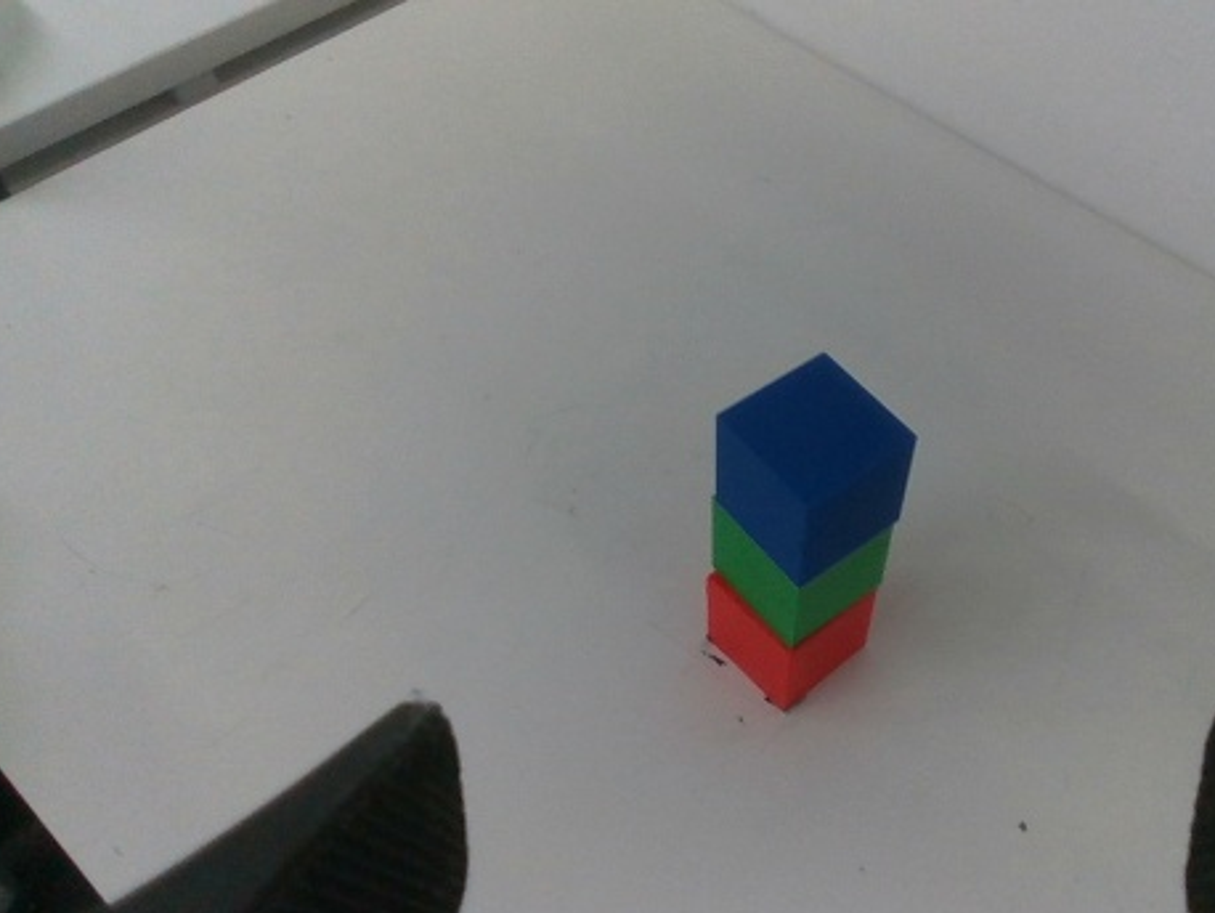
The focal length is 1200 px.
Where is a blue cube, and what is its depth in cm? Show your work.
Location: (813, 447)
Edge pixels: (744, 525), (880, 402)
Apparent span = sqrt((880 - 744)^2 + (525 - 402)^2) = 183 px
True span: about 6.5 cm
Distance = focal length * true span / apparent span = 1200 * 6.5 / 183 = 42.6 cm
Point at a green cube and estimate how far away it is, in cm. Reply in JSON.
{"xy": [797, 609], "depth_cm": 44.0}
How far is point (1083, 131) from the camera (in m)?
0.670
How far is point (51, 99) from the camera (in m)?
0.707
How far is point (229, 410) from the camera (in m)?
0.583
